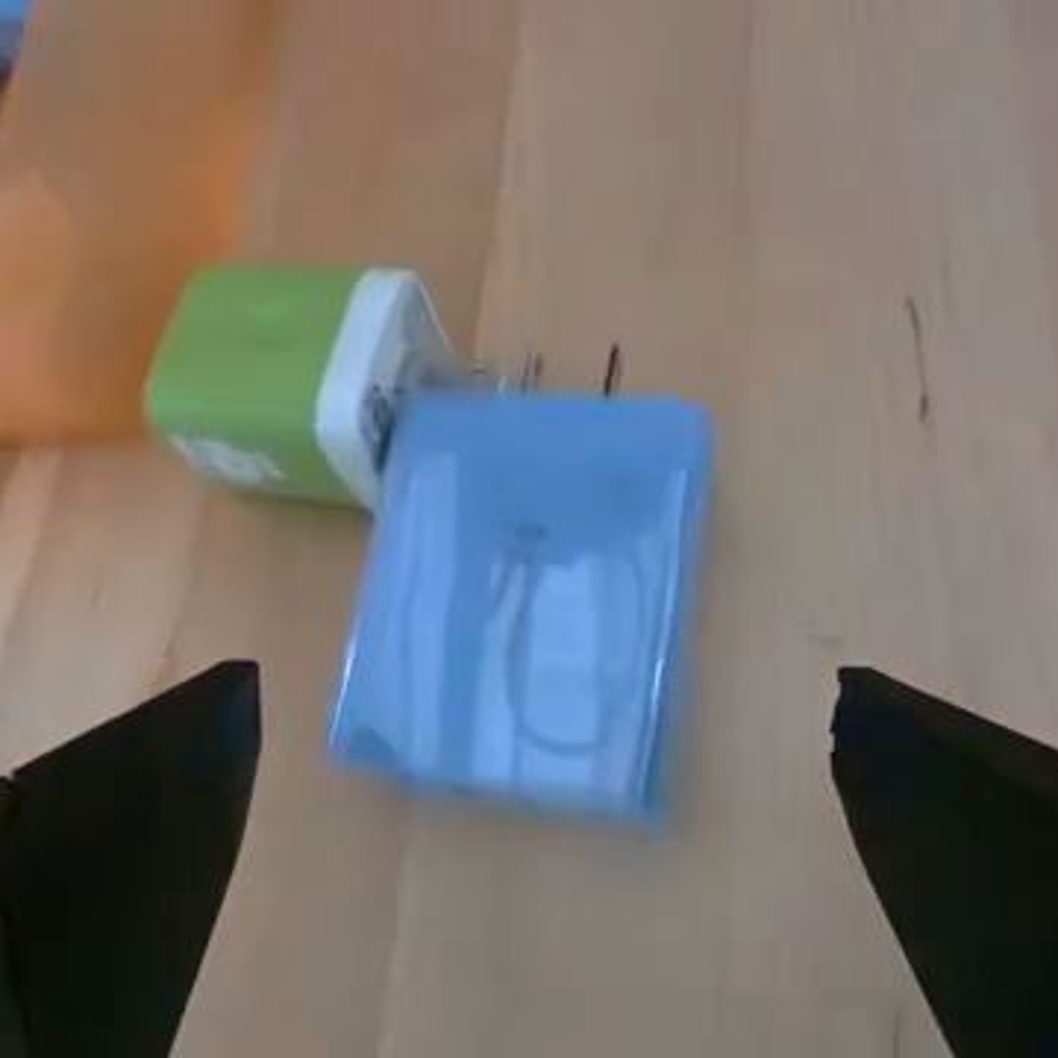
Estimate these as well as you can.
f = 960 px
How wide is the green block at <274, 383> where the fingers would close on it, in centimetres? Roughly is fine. Around 4 cm
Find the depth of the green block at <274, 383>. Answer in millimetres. Around 144 mm
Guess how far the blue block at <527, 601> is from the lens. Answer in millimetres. Around 125 mm
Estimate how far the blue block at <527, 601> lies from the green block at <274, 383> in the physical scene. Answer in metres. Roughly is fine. Around 0.05 m
